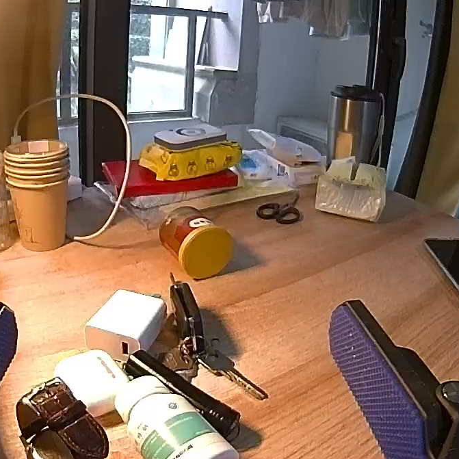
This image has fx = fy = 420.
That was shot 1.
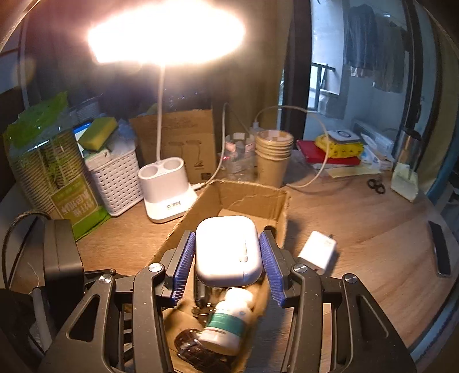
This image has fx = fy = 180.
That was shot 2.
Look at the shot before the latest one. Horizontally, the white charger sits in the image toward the left.
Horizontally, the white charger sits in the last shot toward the right.
